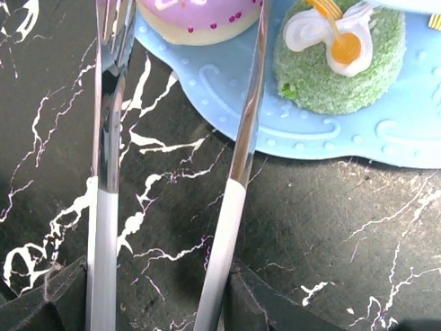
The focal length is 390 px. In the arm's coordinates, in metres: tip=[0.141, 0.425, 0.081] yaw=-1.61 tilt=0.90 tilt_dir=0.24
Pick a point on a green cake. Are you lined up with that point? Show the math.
Green cake: at (339, 49)
Going straight down, the gripper lands at: (202, 250)
Error right in the image ≈ 0.067 m
Error up in the image ≈ 0.082 m
Image right, in the arm's axes = (cos(yaw), sin(yaw)) = (cos(-1.61), sin(-1.61)) = (-0.039, -0.999)
Image up, in the arm's axes = (-sin(yaw), cos(yaw)) = (0.999, -0.039)
Move = error right · image right + error up · image up = 0.067 · (-0.039, -0.999) + 0.082 · (0.999, -0.039) = (0.079, -0.070) m
New position = tip + move = (0.141, 0.425) + (0.079, -0.070) = (0.220, 0.355) m
Distance to move = √(0.079² + (-0.070)²) = 0.106 m
Lined up (within 0.02 m)? 0.106 ≥ 0.02, so no
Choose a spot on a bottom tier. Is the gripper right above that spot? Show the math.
Bottom tier: at (426, 117)
Going straight down, the gripper lands at: (202, 250)
Error right in the image ≈ 0.103 m
Error up in the image ≈ 0.059 m
Image right, in the arm's axes = (cos(yaw), sin(yaw)) = (cos(-1.61), sin(-1.61)) = (-0.039, -0.999)
Image up, in the arm's axes = (-sin(yaw), cos(yaw)) = (0.999, -0.039)
Move = error right · image right + error up · image up = 0.103 · (-0.039, -0.999) + 0.059 · (0.999, -0.039) = (0.055, -0.105) m
New position = tip + move = (0.141, 0.425) + (0.055, -0.105) = (0.196, 0.320) m
Distance to move = √(0.055² + (-0.105)²) = 0.119 m
Lined up (within 0.02 m)? 0.119 ≥ 0.02, so no
